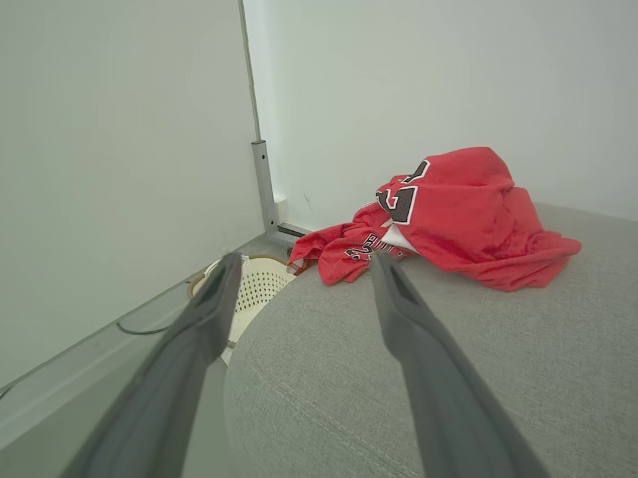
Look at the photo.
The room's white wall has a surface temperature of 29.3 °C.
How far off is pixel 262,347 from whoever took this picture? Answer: 327 mm.
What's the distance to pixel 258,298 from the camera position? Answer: 818 mm.
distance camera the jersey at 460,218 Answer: 337 mm.
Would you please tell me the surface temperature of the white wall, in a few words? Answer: 29.3 °C
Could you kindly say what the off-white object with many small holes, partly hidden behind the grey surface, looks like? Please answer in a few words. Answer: A perforated basket
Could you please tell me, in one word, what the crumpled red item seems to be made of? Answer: Fabric
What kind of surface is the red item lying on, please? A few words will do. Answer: A grey, rounded-edge surface
